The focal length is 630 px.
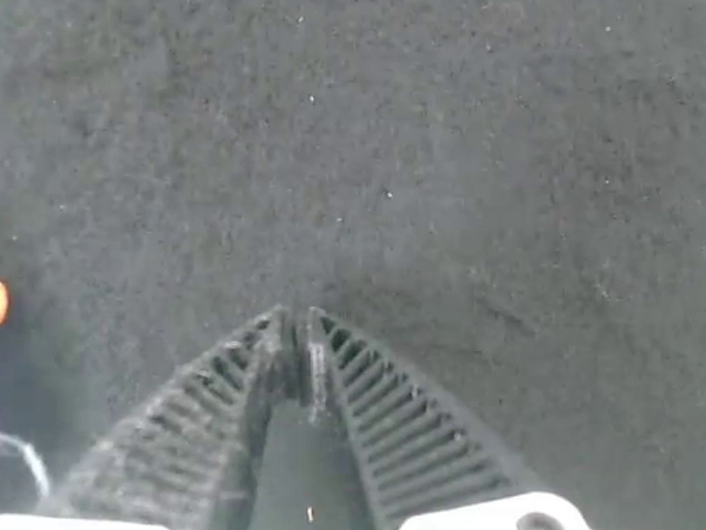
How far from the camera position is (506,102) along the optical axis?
0.183 m

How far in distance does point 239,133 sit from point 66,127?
44 millimetres

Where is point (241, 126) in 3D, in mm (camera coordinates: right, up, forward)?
(-30, 37, 168)

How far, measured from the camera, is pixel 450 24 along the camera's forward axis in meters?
0.184

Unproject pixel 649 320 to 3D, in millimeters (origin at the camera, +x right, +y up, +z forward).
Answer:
(82, -15, 178)

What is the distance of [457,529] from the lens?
80 millimetres

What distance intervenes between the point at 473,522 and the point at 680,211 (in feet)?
0.460

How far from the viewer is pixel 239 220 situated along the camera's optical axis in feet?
0.538

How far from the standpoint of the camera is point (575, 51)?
0.189 metres

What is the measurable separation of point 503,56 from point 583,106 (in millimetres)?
28

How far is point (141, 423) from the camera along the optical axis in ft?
0.318

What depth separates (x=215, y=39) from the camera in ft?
0.562

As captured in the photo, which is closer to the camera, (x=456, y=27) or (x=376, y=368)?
(x=376, y=368)

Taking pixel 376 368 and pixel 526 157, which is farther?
pixel 526 157

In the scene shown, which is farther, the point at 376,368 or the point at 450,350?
the point at 450,350

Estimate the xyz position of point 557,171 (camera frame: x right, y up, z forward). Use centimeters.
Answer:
(5.8, 2.7, 18.1)

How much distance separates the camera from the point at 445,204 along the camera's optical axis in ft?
0.571

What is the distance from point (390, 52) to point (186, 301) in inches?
3.54

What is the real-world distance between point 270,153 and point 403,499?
0.106 meters

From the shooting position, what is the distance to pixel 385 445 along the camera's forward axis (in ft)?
0.319

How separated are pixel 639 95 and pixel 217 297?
137 mm
